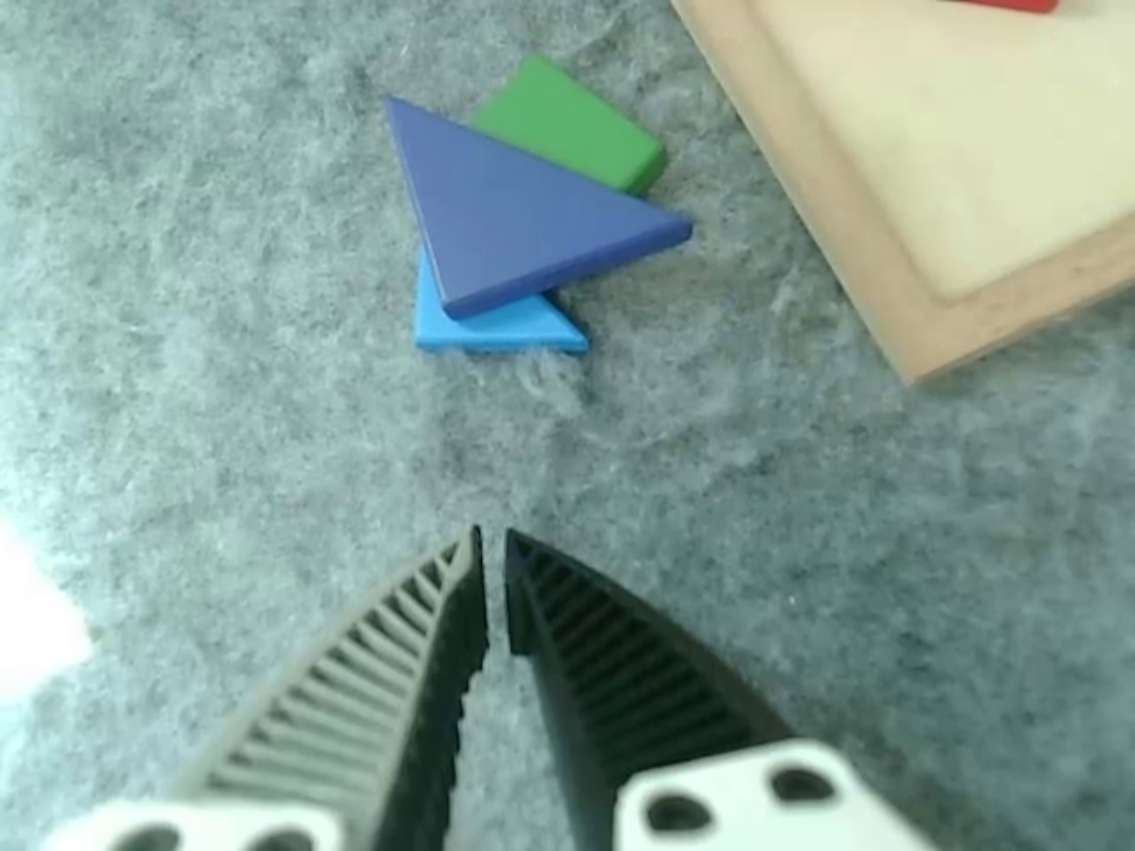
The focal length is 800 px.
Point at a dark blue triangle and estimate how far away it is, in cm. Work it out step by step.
Position in the image: (524, 217)
Endpoints: (479, 313), (542, 159)
Size in the image = sqrt((542 - 479)**2 + (313 - 159)**2) = 166 px
Physical size ~ 3.0 cm
Depth = focal length * physical size / size in the image = 800 * 3.0 / 166 = 14.5 cm
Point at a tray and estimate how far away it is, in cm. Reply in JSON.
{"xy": [868, 249], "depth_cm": 14.7}
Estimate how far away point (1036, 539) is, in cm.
13.7
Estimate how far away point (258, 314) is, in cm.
17.0
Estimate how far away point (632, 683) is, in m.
0.094
